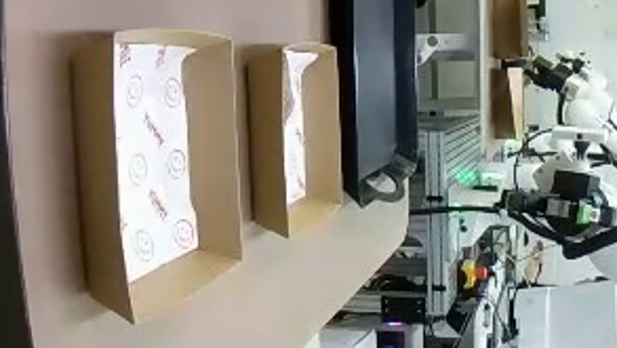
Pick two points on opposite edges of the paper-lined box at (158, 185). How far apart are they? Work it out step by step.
True size ≈ 15.8 cm
Edge pixels: (151, 29), (164, 311)
Size in the image = √((164 - 151)² + (311 - 29)²) = 282 px
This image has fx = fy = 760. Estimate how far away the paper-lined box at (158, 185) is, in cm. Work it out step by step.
Distance = focal length · true size / size in the image = 760 · 15.8 / 282 = 42.6 cm
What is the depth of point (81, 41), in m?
0.372
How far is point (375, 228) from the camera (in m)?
0.965
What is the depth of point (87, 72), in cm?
35.4
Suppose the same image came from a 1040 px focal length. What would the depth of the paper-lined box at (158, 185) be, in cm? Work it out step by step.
Distance = focal length · true size / size in the image = 1040 · 15.8 / 282 = 58.3 cm
